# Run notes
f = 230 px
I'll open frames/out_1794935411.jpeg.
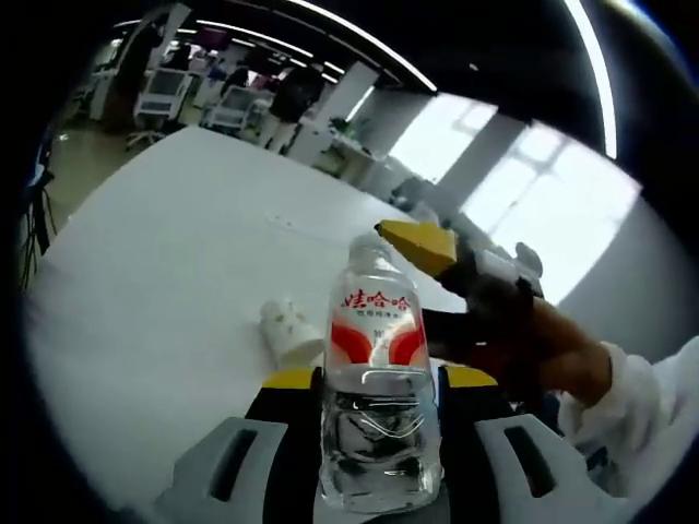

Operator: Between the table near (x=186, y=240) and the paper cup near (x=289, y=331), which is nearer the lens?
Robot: The paper cup.
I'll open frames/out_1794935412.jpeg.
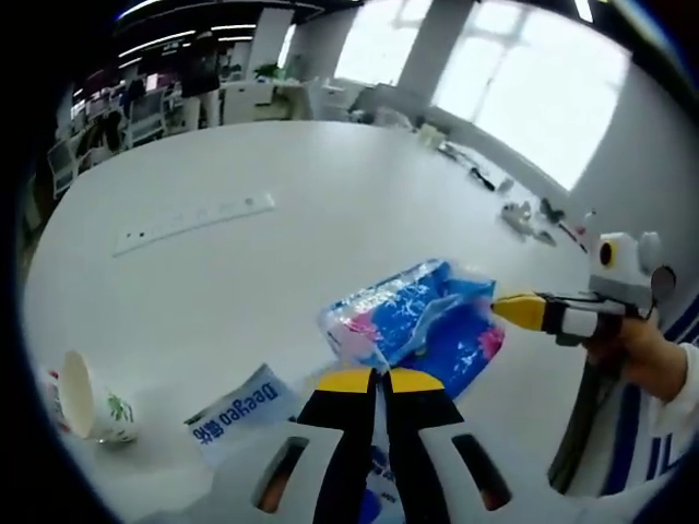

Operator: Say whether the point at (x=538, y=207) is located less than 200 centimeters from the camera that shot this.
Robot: Yes.
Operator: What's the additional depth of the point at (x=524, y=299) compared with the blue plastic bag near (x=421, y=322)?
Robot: ~2.5 centimeters.
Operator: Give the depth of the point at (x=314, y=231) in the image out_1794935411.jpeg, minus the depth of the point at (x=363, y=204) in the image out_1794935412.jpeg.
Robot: 16.0 centimeters.
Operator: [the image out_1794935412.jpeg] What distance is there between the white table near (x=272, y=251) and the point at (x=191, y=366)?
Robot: ~17.8 centimeters.
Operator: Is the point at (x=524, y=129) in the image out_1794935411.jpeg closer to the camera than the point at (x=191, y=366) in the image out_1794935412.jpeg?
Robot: No.
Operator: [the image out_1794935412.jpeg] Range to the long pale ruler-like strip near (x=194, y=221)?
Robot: ~27.8 centimeters.
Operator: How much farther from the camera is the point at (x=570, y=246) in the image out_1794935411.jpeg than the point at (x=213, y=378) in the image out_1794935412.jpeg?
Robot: 157.7 centimeters.
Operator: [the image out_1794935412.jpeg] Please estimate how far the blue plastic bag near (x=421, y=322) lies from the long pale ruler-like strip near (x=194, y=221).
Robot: ~35.1 centimeters.
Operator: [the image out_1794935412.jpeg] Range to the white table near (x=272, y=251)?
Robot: ~28.6 centimeters.
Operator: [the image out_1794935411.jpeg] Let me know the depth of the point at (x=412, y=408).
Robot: ~8.6 centimeters.
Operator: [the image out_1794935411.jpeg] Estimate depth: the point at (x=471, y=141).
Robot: ~277.9 centimeters.
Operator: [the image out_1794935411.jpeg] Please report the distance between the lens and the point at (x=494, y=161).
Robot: ~248.6 centimeters.
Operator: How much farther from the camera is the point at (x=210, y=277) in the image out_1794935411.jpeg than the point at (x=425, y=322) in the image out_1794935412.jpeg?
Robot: 14.6 centimeters.
